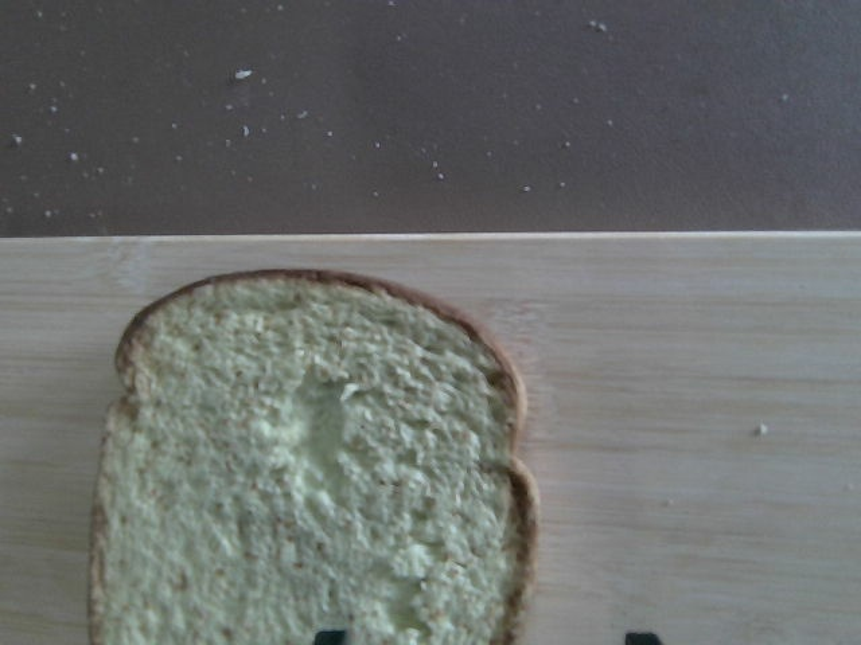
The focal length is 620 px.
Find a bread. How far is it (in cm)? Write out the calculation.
Location: (312, 473)
Edge pixels: (101, 457), (515, 457)
Apparent size = 515 - 101 = 414 px
True size ~ 10.6 cm
Distance = focal length * true size / apparent size = 620 * 10.6 / 414 = 15.9 cm
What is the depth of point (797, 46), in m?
0.17
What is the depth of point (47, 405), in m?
0.18
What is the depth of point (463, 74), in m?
0.18
